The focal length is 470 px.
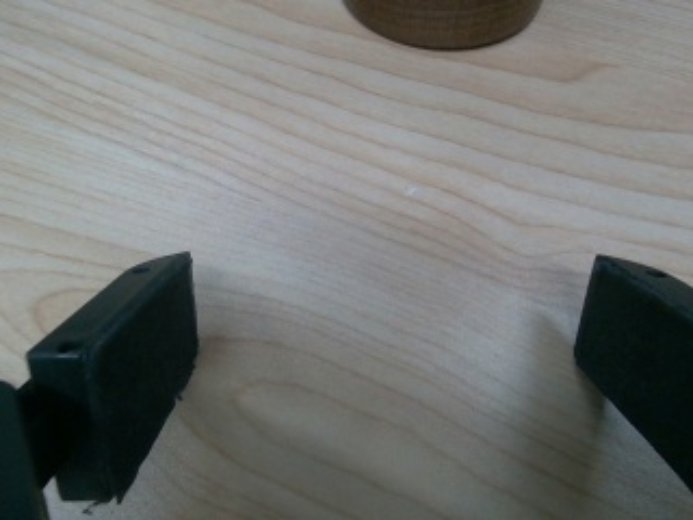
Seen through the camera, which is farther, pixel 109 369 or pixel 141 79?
pixel 141 79

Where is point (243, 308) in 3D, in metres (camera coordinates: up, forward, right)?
(-0.011, 0.104, -0.023)

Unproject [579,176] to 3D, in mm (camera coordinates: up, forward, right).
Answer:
(21, 122, 60)

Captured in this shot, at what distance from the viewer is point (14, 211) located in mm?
115

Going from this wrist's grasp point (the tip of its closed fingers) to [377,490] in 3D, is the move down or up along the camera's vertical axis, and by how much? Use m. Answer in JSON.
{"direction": "down", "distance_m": 0.035}

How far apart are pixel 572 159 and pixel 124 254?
11.6 cm

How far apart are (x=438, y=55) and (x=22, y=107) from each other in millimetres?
122

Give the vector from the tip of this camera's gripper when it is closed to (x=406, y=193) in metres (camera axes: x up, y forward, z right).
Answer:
(0.025, 0.006, 0.008)

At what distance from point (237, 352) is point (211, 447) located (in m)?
0.02

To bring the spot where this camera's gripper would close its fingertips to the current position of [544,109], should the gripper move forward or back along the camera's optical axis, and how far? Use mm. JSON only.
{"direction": "forward", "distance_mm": 20}

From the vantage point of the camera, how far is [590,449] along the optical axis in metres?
0.09

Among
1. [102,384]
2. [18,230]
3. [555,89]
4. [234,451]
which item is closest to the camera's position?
[102,384]

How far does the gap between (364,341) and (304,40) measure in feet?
0.32

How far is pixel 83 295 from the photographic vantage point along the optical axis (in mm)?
105

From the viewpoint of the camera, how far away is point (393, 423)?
0.306 ft

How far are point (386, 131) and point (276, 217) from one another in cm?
4.0

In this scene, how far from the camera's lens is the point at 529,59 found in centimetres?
14.2

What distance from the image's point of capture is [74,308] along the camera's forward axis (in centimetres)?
10.3

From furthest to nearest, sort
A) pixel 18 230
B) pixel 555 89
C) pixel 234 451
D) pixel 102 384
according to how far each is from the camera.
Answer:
pixel 555 89
pixel 18 230
pixel 234 451
pixel 102 384

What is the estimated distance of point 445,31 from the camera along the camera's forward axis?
0.14 meters

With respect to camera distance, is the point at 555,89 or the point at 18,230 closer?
the point at 18,230

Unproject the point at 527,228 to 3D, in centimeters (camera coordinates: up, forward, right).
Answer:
(0.8, 11.4, 4.4)

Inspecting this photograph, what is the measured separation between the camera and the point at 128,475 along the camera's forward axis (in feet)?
0.21

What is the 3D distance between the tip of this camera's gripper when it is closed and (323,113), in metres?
0.05

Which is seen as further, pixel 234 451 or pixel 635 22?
pixel 635 22

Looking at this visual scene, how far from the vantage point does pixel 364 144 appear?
0.13 m

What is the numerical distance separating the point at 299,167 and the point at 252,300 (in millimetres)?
38
